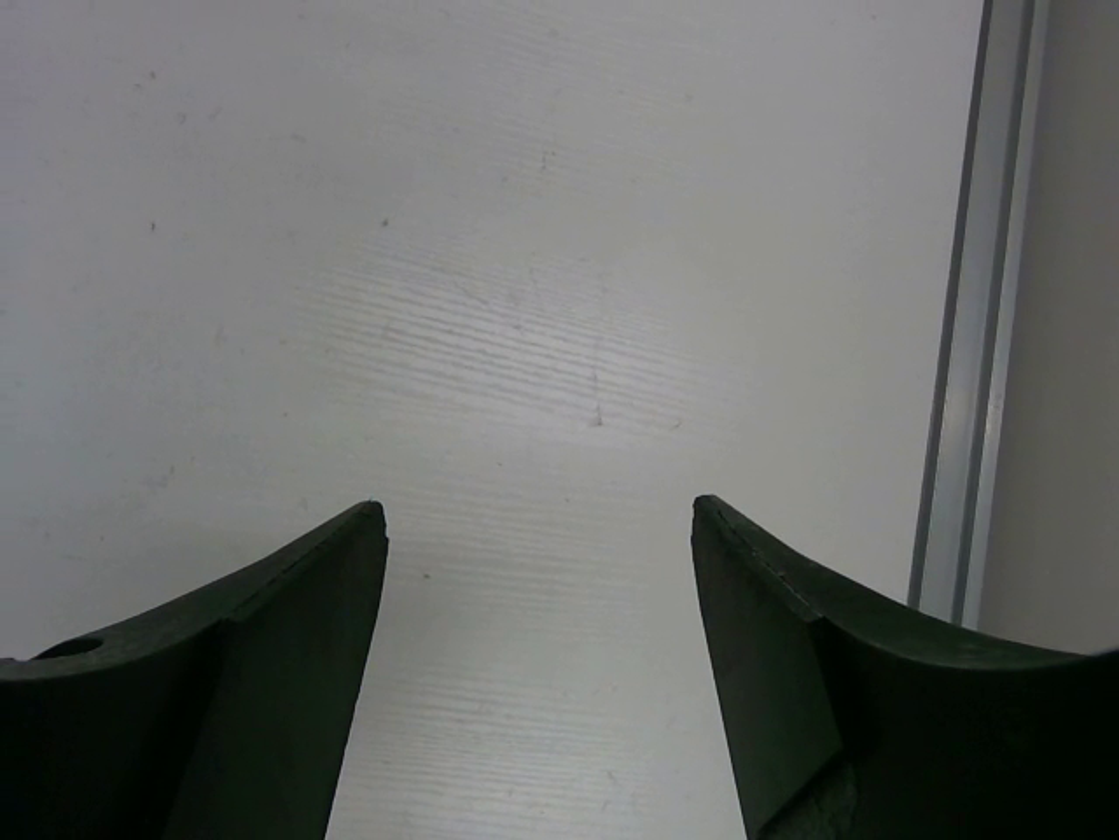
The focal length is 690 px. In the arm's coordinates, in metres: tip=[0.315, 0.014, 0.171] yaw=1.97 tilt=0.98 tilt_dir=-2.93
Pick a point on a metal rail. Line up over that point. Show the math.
Metal rail: pixel (964, 333)
Where the gripper would land: (460, 499)
Offset right in the image ≈ 0.269 m
Offset up in the image ≈ 0.083 m
Image right, in the arm's axes = (cos(yaw), sin(yaw)) = (cos(1.97), sin(1.97)) = (-0.389, 0.921)
Image up, in the arm's axes = (-sin(yaw), cos(yaw)) = (-0.921, -0.389)
Move = offset right × image right + offset up × image up = 0.269 × (-0.389, 0.921) + 0.083 × (-0.921, -0.389) = (-0.181, 0.215) m
Goal = tip + move = (0.315, 0.014) + (-0.181, 0.215) = (0.134, 0.229) m
Length of the move = √((-0.181)² + 0.215²) = 0.281 m
Lined up to begin with (within 0.02 m)? 0.281 ≥ 0.02, so no
